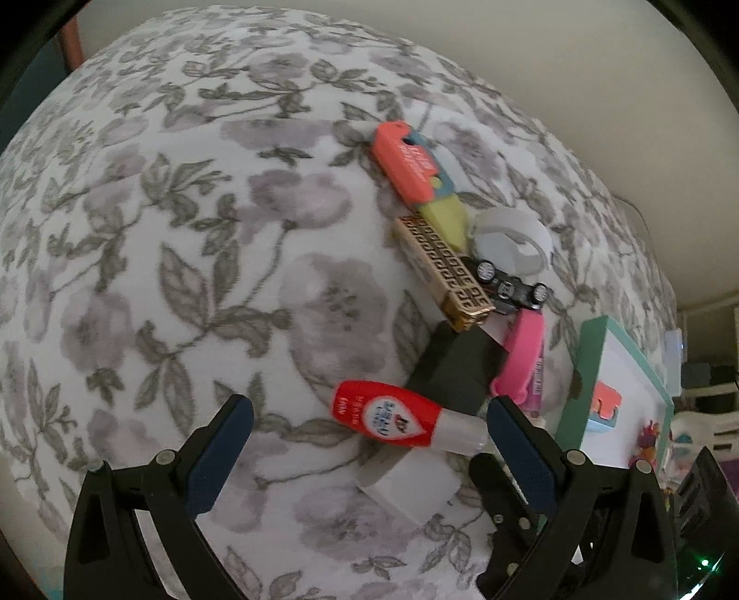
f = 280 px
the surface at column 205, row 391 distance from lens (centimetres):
13.1
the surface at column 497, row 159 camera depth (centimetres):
21.5
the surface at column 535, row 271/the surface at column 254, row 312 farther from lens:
surface at column 535, row 271
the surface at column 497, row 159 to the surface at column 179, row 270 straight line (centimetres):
27.1
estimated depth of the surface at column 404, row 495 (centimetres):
12.1
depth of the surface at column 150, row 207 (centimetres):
13.8
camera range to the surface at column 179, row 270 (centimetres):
13.8
